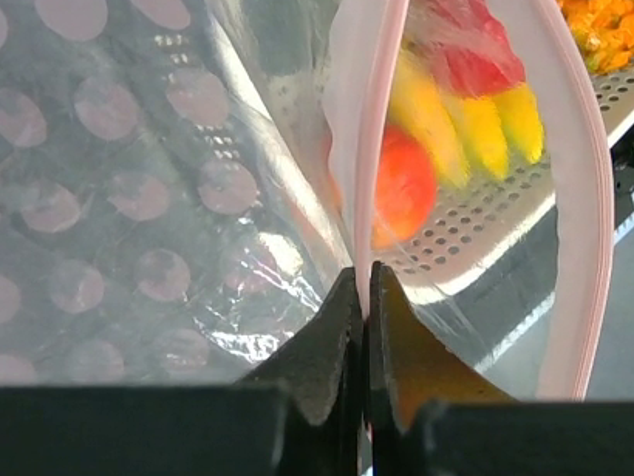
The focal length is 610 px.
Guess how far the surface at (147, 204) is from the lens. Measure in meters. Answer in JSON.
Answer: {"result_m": 0.339}
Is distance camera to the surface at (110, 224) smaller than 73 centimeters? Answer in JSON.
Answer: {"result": true}
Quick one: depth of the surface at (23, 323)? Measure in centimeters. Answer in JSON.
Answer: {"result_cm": 32.4}
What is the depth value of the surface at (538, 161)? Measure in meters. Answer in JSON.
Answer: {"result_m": 0.385}
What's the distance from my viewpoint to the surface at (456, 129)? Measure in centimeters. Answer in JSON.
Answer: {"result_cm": 36.6}
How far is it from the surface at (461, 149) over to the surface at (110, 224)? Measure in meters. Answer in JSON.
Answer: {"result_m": 0.208}
